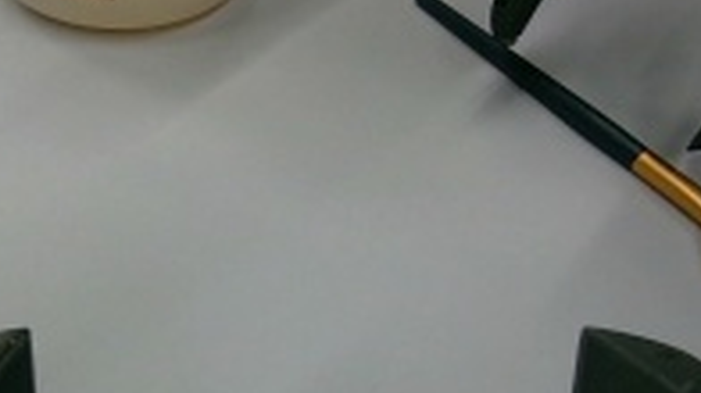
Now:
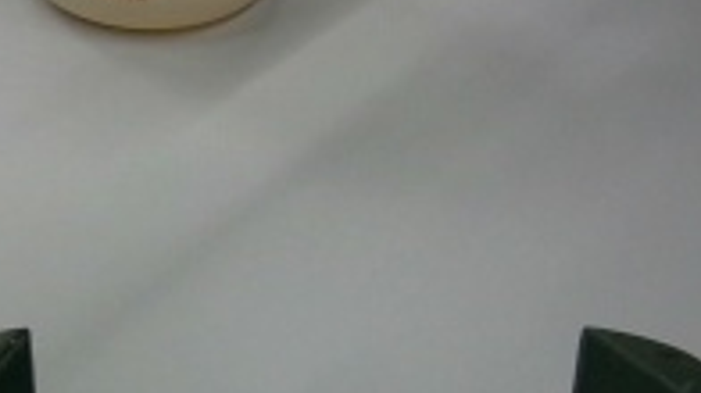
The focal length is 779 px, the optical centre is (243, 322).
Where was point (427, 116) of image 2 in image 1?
[402, 112]
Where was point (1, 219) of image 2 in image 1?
out of view
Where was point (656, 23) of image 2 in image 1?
[629, 16]
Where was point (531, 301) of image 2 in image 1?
[509, 297]
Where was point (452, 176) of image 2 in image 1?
[428, 173]
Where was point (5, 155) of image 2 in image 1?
out of view
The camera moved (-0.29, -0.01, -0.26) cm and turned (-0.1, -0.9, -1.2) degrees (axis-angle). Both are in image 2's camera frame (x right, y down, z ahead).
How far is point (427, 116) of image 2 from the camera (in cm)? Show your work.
Same point in image 1: (402, 112)
Lens distortion: small
Corrected for the turn = (402, 112) rotated by (0.1, 0.9, 1.2) degrees = (419, 113)
Parallax in x = 419 - 427 = -8 px, too small to triangulate
Depth ≈ 26.0 cm
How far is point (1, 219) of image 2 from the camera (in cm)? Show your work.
Same point in image 1: out of view, so can't triangulate
Depth ≈ 22.5 cm
